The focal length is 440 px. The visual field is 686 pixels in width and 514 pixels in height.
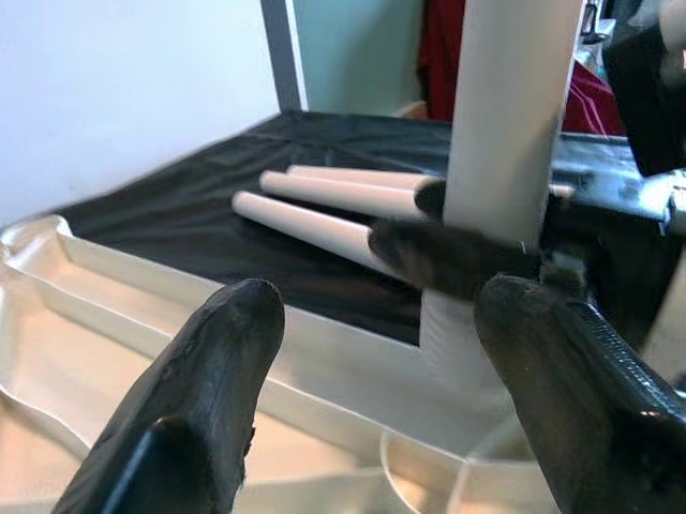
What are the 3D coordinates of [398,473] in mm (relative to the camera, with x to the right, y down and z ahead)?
(24, 105, 207)

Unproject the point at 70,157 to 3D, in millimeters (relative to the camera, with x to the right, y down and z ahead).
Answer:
(-382, -135, 587)

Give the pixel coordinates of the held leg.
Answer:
[505, 119]

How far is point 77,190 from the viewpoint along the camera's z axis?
60.3cm

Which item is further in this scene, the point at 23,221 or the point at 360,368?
the point at 23,221

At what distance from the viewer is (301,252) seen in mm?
416

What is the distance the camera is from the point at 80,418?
0.246 metres

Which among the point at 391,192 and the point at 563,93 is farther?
the point at 391,192

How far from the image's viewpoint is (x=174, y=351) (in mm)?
67

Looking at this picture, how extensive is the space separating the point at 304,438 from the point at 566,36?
0.693 feet

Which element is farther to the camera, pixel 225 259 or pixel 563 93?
pixel 225 259

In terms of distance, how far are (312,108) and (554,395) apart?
1.049 m

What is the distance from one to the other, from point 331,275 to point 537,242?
0.738 ft

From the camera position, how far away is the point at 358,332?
27.9cm

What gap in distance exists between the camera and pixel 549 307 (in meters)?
0.075

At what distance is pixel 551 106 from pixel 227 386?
5.72 inches

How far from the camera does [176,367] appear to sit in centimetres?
6.4

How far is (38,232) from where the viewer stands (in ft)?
1.367
